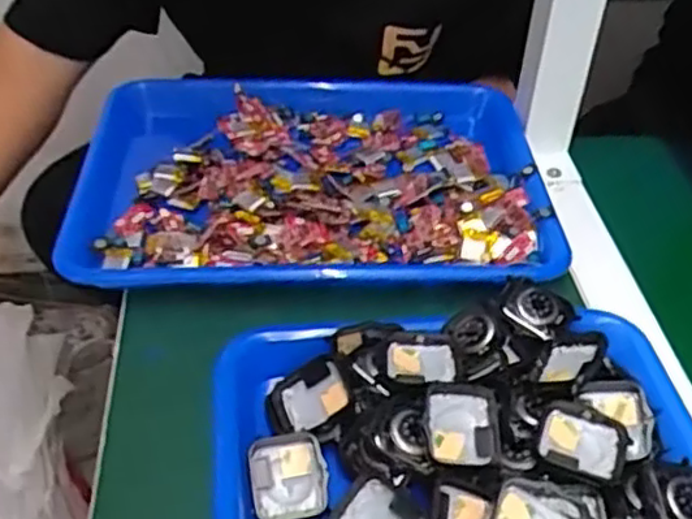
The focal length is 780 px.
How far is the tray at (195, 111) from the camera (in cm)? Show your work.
Opposite edges: (54, 244), (567, 241)
Physical size ≈ 38.9 cm
Apparent size = √((567 - 54)² + (244 - 241)²) = 513 px
Depth = focal length · physical size / apparent size = 780 · 38.9 / 513 = 59.1 cm
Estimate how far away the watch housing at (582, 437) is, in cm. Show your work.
Opposite edges: (539, 426), (626, 459)
Physical size ≈ 4.6 cm
Apparent size = √((626 - 539)² + (459 - 426)²) = 93 px
Depth = focal length · physical size / apparent size = 780 · 4.6 / 93 = 38.6 cm
